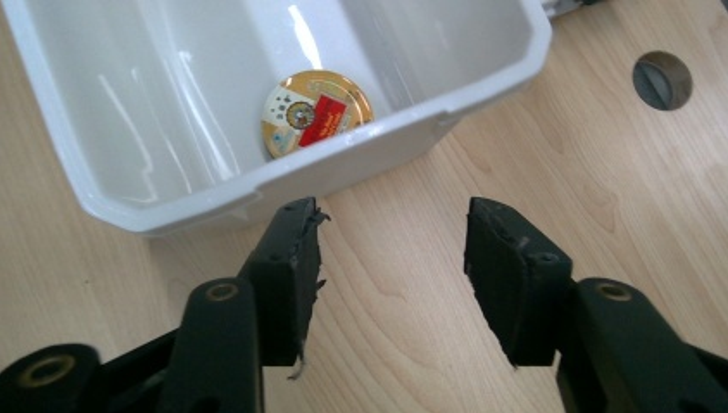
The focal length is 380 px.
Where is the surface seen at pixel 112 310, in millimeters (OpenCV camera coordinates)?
(-156, 64, 231)

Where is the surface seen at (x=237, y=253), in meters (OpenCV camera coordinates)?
(-0.082, 0.030, 0.242)

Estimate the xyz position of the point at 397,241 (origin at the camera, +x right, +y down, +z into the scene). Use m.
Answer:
(0.023, 0.023, 0.252)

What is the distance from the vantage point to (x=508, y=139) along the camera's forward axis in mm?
269

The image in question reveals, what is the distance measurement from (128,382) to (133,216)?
0.241 ft

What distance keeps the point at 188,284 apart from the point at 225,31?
17.3 cm

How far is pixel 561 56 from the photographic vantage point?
0.283 metres

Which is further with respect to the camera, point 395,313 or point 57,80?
point 395,313

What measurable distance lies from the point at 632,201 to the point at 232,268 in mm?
285

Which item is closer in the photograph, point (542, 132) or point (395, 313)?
point (395, 313)

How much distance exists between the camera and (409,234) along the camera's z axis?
9.98 inches

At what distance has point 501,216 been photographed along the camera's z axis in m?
0.091

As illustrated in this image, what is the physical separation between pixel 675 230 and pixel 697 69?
13.1cm

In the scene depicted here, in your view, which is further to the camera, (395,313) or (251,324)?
(395,313)

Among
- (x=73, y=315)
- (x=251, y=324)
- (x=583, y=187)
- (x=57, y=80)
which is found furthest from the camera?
(x=583, y=187)

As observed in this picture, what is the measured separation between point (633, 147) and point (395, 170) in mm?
181

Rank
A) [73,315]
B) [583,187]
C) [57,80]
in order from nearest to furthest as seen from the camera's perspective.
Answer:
[57,80], [73,315], [583,187]

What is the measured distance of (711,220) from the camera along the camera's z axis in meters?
0.275

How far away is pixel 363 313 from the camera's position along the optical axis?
24.3cm

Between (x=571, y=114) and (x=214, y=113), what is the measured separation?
0.256 m

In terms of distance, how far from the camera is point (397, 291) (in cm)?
24.7

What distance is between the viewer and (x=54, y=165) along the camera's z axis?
24.1 centimetres

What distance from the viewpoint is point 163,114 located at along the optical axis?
0.780ft
